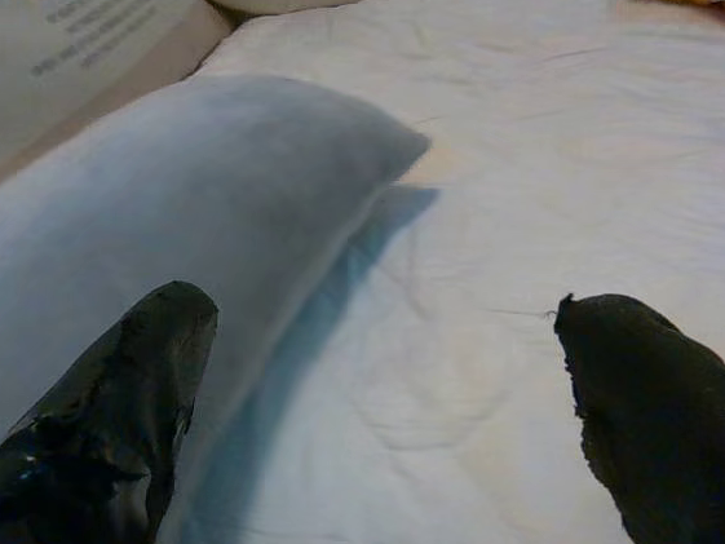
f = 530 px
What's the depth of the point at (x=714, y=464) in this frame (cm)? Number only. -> 6.2
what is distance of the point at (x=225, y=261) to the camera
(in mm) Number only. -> 261
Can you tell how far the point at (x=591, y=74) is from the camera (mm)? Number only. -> 589
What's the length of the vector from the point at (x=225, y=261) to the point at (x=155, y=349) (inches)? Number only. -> 7.4
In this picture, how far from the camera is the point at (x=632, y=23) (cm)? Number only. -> 67.4
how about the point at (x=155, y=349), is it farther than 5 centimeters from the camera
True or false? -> True.
